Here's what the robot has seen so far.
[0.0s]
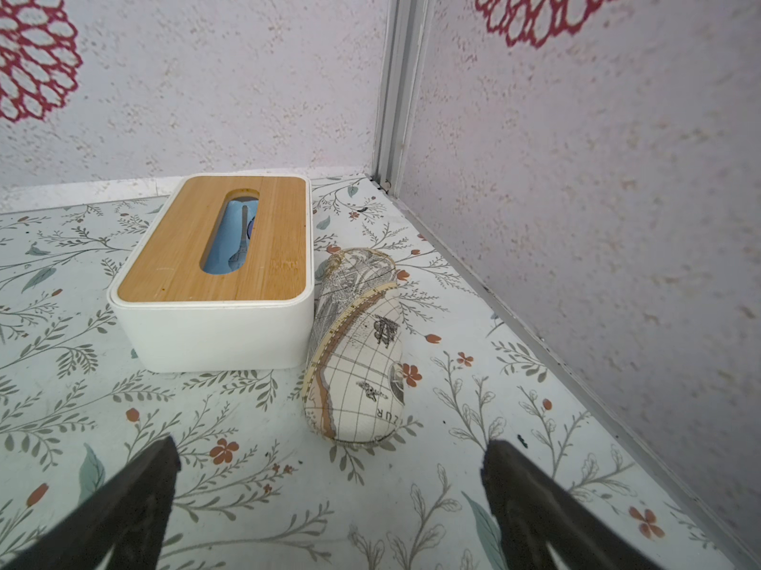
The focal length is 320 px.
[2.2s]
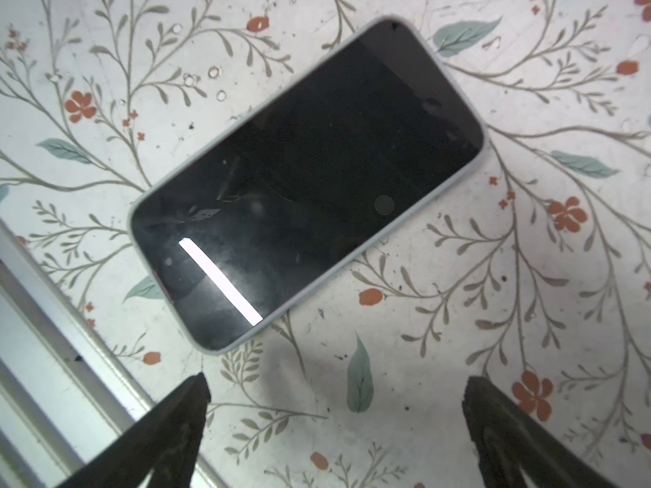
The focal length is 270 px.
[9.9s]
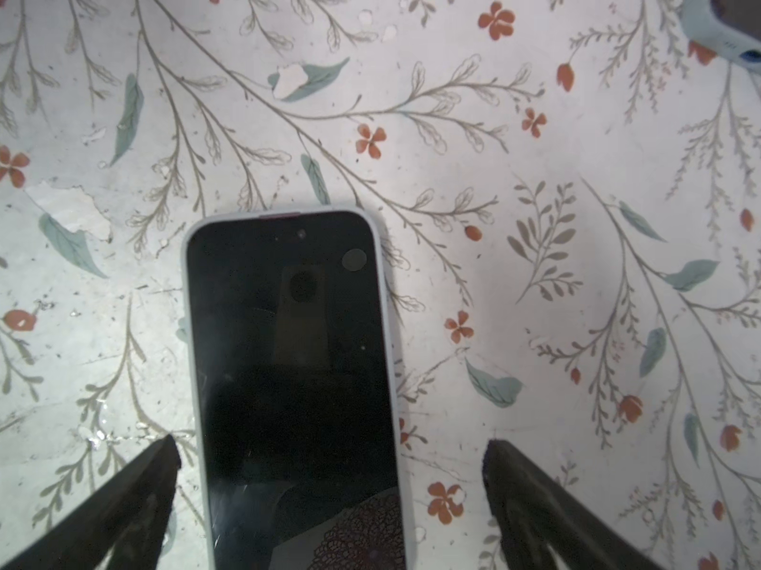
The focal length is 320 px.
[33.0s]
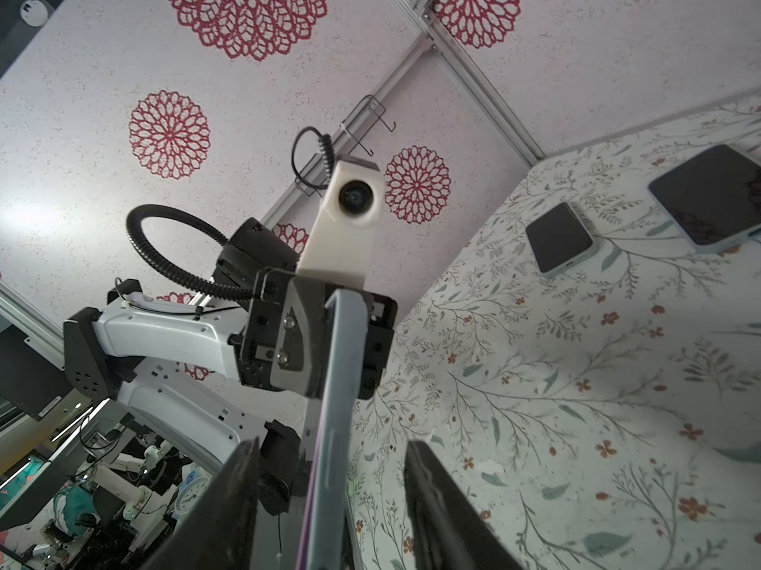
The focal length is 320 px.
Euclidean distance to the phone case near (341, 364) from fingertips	0.029 m
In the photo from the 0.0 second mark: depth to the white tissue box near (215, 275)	0.204 m
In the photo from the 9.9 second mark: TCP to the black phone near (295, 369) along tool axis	0.033 m
